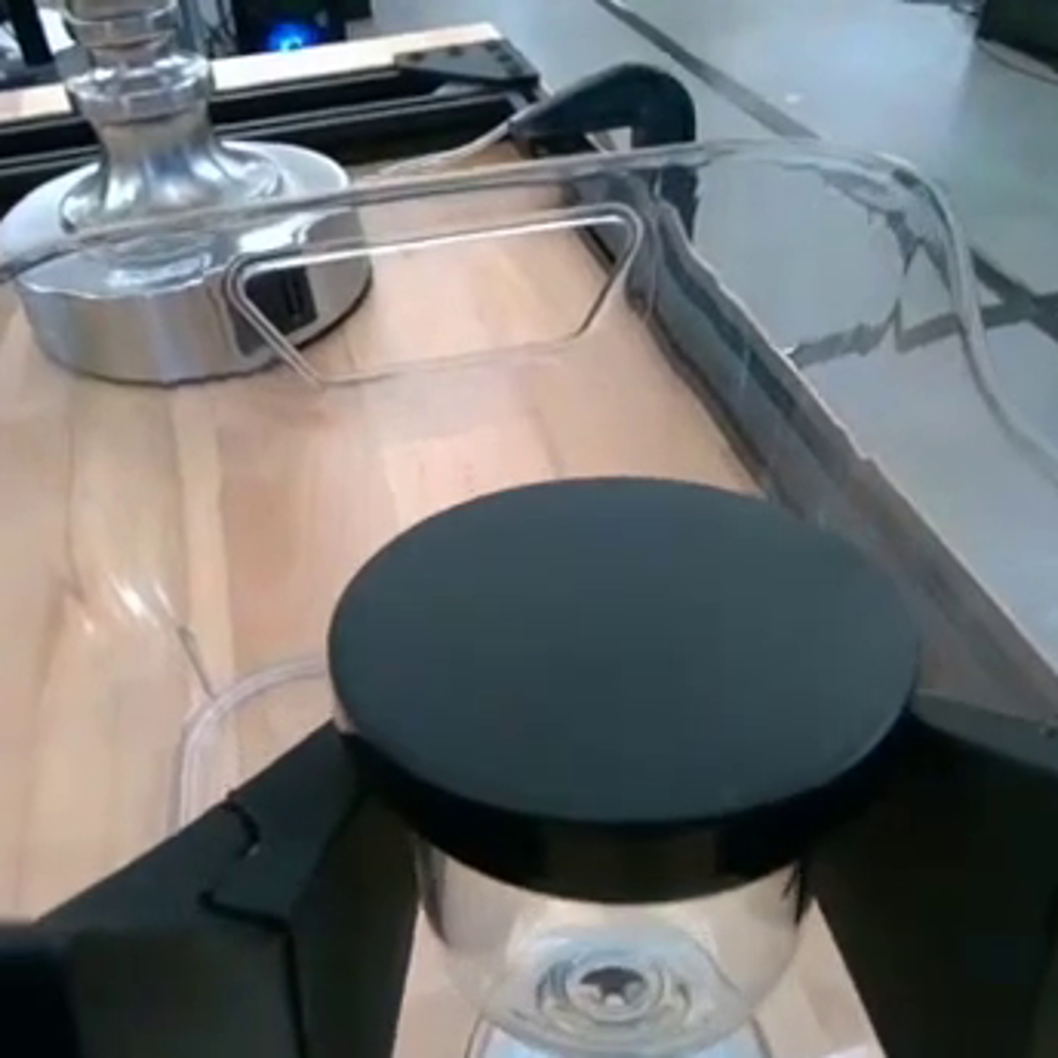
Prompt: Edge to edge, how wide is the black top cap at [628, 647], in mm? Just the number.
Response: 46

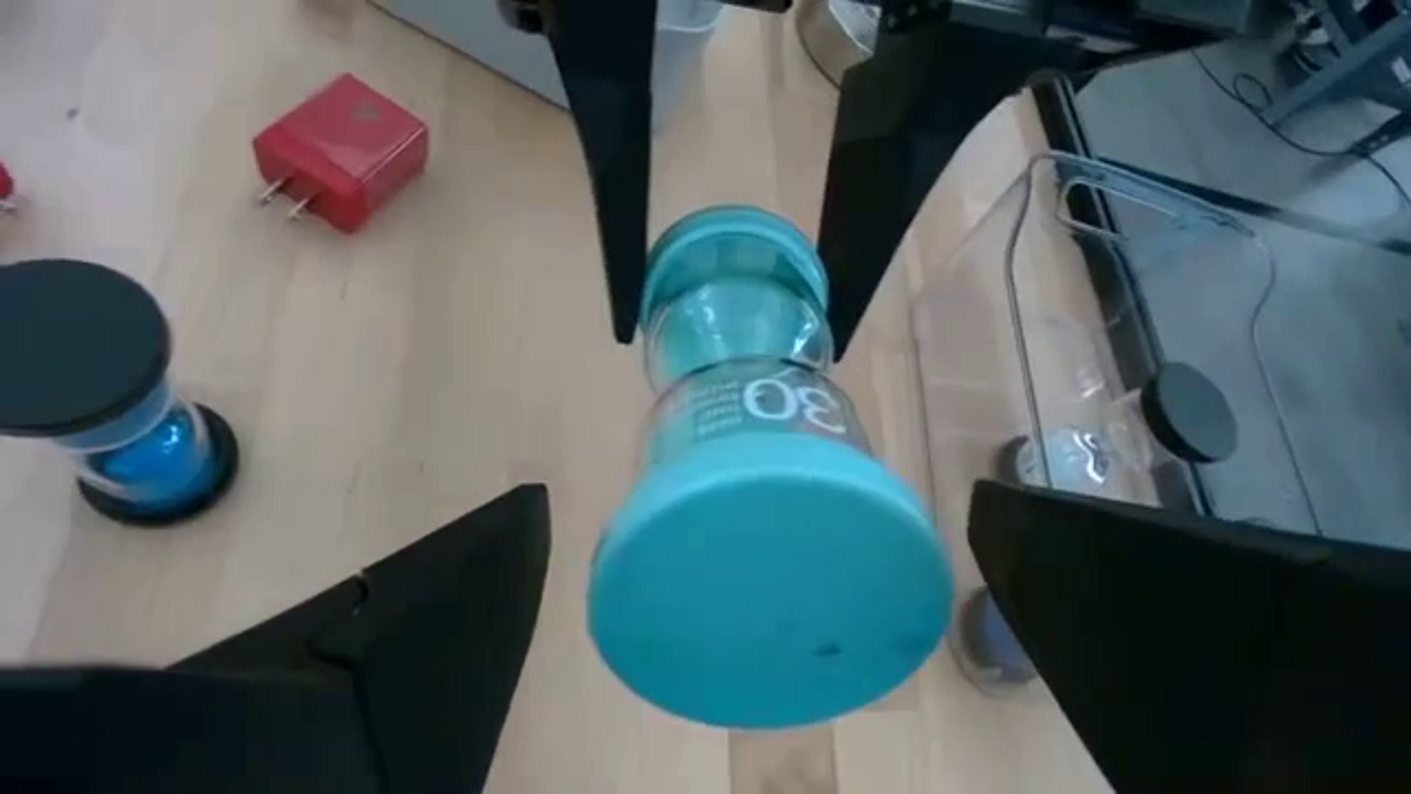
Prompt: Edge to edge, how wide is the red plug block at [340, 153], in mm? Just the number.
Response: 60

